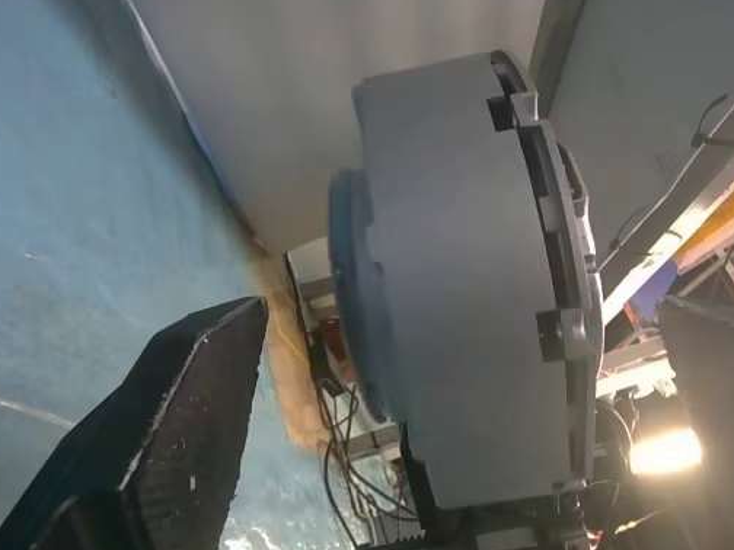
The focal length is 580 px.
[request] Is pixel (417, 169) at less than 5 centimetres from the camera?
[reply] No.
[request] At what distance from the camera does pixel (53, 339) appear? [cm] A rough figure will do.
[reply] 23 centimetres.
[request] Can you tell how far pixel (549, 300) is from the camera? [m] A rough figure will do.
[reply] 0.09 metres.
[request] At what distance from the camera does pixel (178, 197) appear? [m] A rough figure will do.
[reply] 0.51 metres.
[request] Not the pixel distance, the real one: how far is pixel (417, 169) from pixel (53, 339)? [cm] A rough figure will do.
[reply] 19 centimetres.
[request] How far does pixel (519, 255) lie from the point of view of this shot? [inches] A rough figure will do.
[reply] 3 inches.
